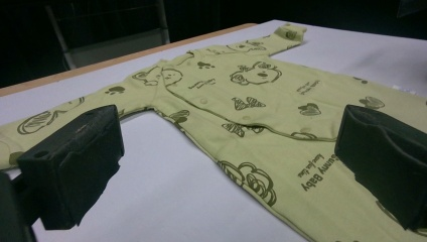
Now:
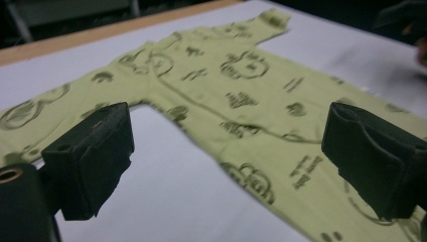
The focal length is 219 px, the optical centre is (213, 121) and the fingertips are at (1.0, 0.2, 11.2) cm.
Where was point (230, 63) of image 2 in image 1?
[240, 72]
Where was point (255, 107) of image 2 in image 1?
[262, 109]
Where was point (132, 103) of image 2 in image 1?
[136, 109]
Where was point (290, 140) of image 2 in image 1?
[300, 138]
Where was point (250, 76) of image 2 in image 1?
[260, 82]
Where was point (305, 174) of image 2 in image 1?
[317, 174]
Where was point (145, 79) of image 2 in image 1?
[153, 89]
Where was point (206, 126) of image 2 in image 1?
[207, 127]
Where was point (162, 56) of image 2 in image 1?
[173, 71]
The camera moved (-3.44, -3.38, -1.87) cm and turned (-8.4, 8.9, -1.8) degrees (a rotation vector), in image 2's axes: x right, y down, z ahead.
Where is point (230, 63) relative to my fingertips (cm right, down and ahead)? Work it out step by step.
In image 1: (240, 72)
Lens distortion: small
Without the rotation = (240, 72) rotated by (8.4, -8.9, 1.8) degrees = (208, 38)
Shift in y = 38 - 63 = -25 px
Pixels from centre = 38 - 121 = -83 px
Depth = (focal length * move down - pixels from centre * move ahead) / shift = (219 * (-3.38) - (-83) * (-1.87)) / (-25) = (-740.22 - 155.21) / (-25) = -895.43 / (-25) = 35.8 cm
Right of the camera = (x - centre x) * depth / focal length = (230 - 213) * 35.8 / 219 = 2.8 cm
Down from the camera = (y - centre y) * depth / focal length = (63 - 121) * 35.8 / 219 = -9.5 cm
From the fingertips = (right, down, depth) - fingertips = (2.8, -9.5, 35.8) - (1.0, 0.2, 11.2) = (1.8, -9.7, 24.6) cm
Between the fingers? no
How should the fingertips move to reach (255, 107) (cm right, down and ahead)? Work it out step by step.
In image 1: (262, 109)
Lens distortion: small
Without the rotation = (262, 109) rotated by (8.4, -8.9, 1.8) degrees = (229, 78)
Shift in y = 78 - 107 = -29 px
Pixels from centre = 78 - 121 = -43 px
Depth = (focal length * move down - pixels from centre * move ahead) / shift = (219 * (-3.38) - (-43) * (-1.87)) / (-29) = (-740.22 - 80.41) / (-29) = -820.63 / (-29) = 28.3 cm
Right of the camera = (x - centre x) * depth / focal length = (255 - 213) * 28.3 / 219 = 5.4 cm
Down from the camera = (y - centre y) * depth / focal length = (107 - 121) * 28.3 / 219 = -1.8 cm
From the fingertips = (right, down, depth) - fingertips = (5.4, -1.8, 28.3) - (1.0, 0.2, 11.2) = (4.4, -2.0, 17.1) cm
Between the fingers? no
